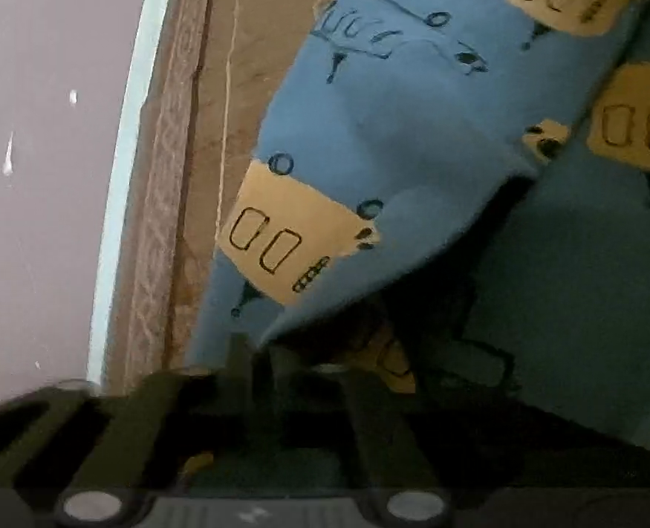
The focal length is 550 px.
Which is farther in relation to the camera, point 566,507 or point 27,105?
point 27,105

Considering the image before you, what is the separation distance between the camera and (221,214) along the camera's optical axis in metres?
0.27

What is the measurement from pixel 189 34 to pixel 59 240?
0.17m

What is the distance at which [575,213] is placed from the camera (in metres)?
0.17

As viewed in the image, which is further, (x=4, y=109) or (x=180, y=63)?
(x=180, y=63)

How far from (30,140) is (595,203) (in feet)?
1.07

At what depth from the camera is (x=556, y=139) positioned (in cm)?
17.6

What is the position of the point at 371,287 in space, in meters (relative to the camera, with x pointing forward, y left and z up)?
(0.176, -0.015, -0.008)

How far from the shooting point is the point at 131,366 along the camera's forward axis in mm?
269

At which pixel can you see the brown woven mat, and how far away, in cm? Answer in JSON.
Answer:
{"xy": [270, 10], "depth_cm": 31.0}

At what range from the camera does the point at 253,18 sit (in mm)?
319

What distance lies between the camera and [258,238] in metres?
0.21

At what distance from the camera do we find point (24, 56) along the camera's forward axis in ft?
1.07

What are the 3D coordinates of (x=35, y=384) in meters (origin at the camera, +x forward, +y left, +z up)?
(0.281, 0.164, -0.073)

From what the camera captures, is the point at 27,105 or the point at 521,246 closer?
the point at 521,246

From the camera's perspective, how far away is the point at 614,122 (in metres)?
0.16

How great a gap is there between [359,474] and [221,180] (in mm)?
230

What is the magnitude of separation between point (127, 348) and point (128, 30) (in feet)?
0.94
